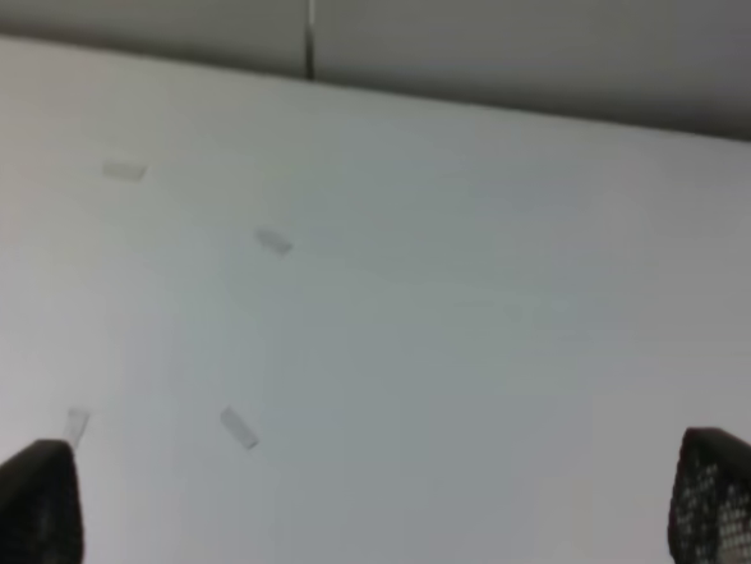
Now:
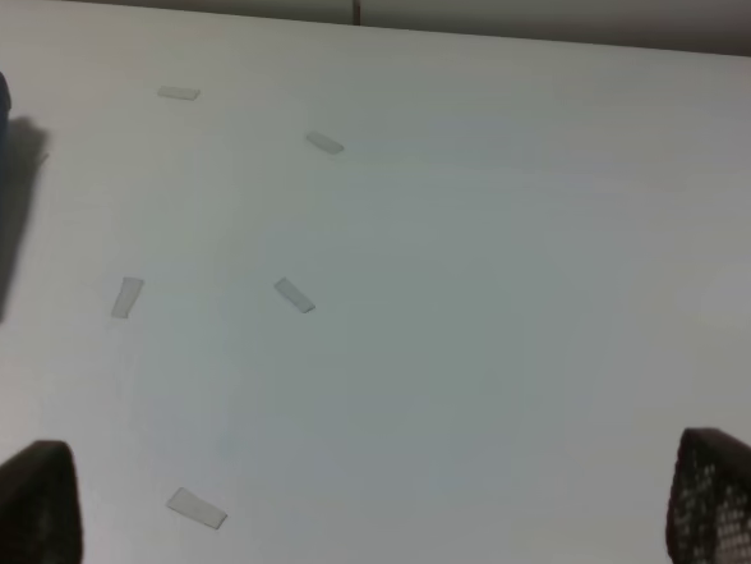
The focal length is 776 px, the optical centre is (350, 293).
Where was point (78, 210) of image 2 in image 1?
[22, 323]
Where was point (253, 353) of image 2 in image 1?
[200, 504]
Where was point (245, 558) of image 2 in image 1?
out of view
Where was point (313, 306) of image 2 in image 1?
[260, 447]
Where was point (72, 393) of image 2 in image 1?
hidden
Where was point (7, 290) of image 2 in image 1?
out of view
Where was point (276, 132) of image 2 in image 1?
[226, 225]
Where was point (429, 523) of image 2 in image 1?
out of view
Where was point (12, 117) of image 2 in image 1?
out of view
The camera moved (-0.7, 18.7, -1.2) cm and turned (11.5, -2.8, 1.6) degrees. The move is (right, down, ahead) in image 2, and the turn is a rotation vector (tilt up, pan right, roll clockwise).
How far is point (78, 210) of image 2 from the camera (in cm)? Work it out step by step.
Same point in image 1: (22, 323)
Lens distortion: small
Corrected for the turn = (22, 323) rotated by (-11.5, 2.8, -1.6) degrees = (60, 489)
Shift in y = 489 - 210 = 279 px
Pixels from centre = 489 - 293 = 196 px
Depth = (focal length * move down - pixels from centre * move ahead) / shift = (776 * 18.7 - 196 * (-1.2)) / 279 = (14511.2 - (-235.2)) / 279 = 14746.4 / 279 = 52.9 cm
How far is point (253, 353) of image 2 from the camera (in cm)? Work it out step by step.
Same point in image 1: (200, 504)
Lens distortion: small
Corrected for the turn = (200, 504) rotated by (-11.5, 2.8, -1.6) degrees = (237, 685)
Shift in y = 685 - 353 = 332 px
Pixels from centre = 685 - 293 = 392 px
Depth = (focal length * move down - pixels from centre * move ahead) / shift = (776 * 18.7 - 392 * (-1.2)) / 332 = (14511.2 - (-470.4)) / 332 = 14981.6 / 332 = 45.1 cm
